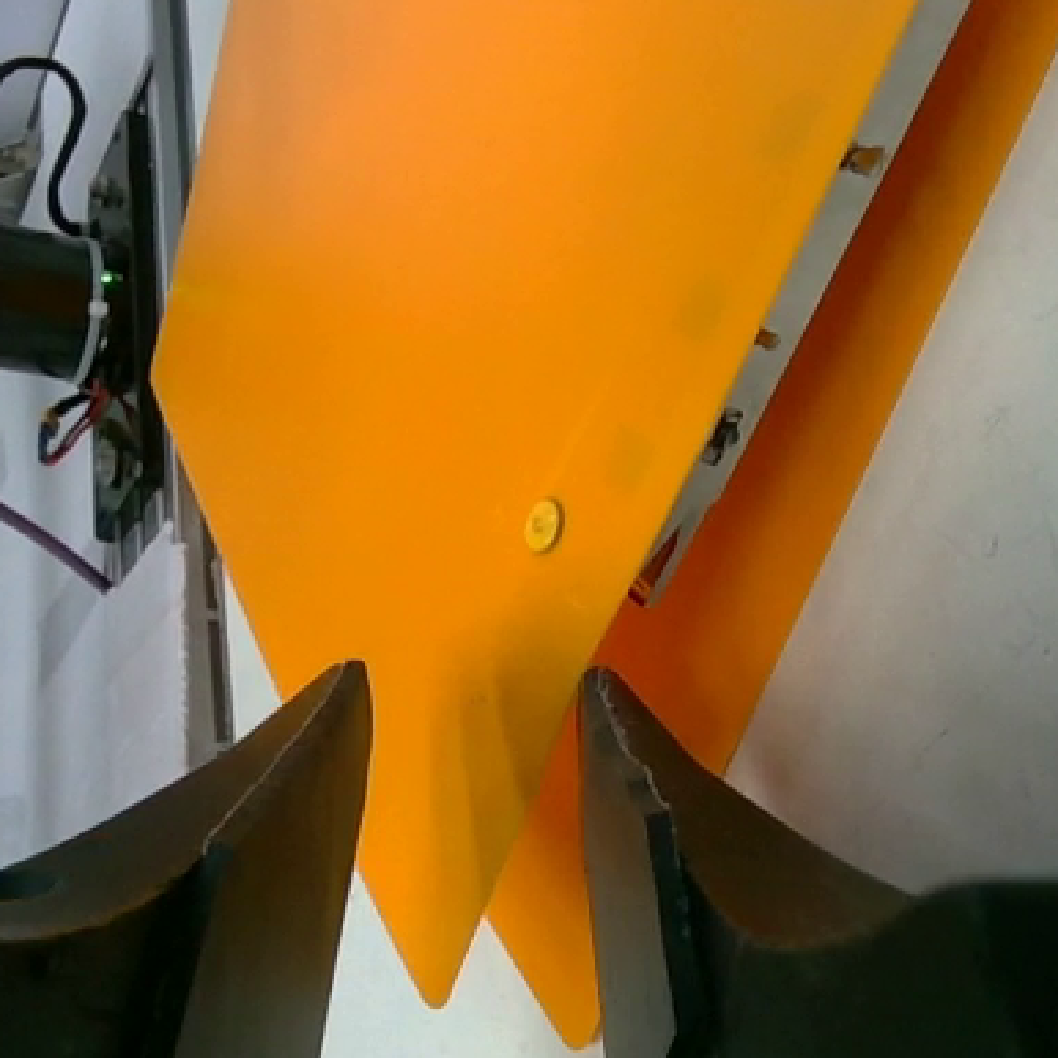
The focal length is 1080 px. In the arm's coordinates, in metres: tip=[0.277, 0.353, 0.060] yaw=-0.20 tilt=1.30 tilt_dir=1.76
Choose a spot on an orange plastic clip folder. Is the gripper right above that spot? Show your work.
Orange plastic clip folder: at (527, 141)
Going straight down, the gripper lands at: (537, 693)
Offset right in the picture ≈ -0.006 m
Offset up in the picture ≈ 0.094 m
Picture right, in the arm's axes = (cos(yaw), sin(yaw)) = (cos(-0.20), sin(-0.20)) = (0.980, -0.199)
Picture up, in the arm's axes = (-sin(yaw), cos(yaw)) = (0.199, 0.980)
Move = offset right × picture right + offset up × picture up = -0.006 × (0.980, -0.199) + 0.094 × (0.199, 0.980) = (0.013, 0.093) m
Target = tip + move = (0.277, 0.353) + (0.013, 0.093) = (0.290, 0.446) m
Length of the move = √(0.013² + 0.093²) = 0.094 m
Lined up (within 0.02 m)? 0.094 ≥ 0.02, so no
